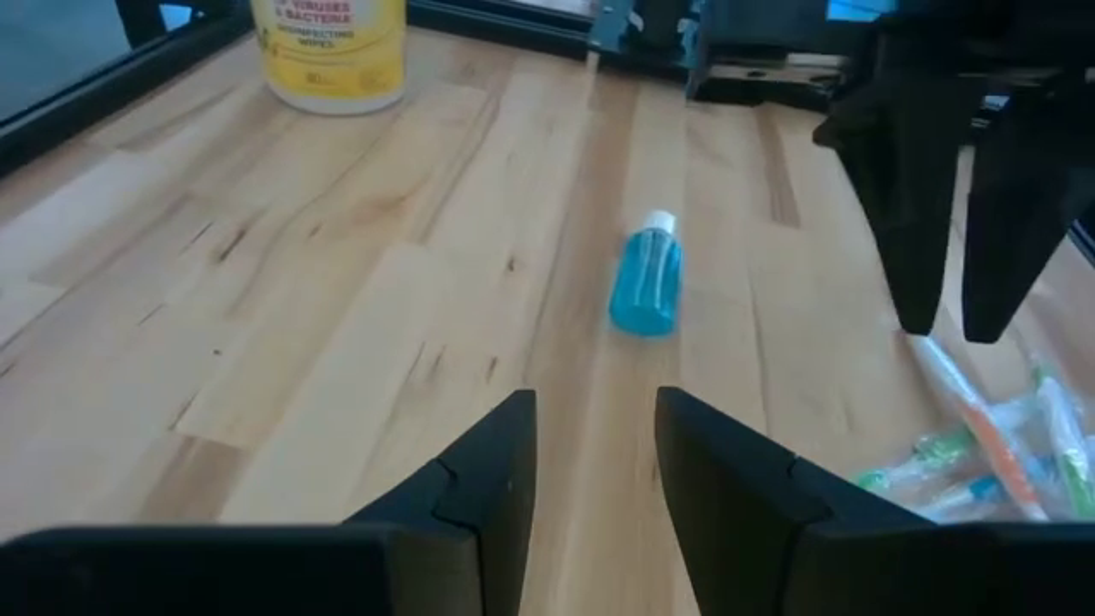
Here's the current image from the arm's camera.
[request] For my lab report, what is the width of the small blue tube (metres)? Answer in a sentence.
[reply] I'd estimate 0.035m.
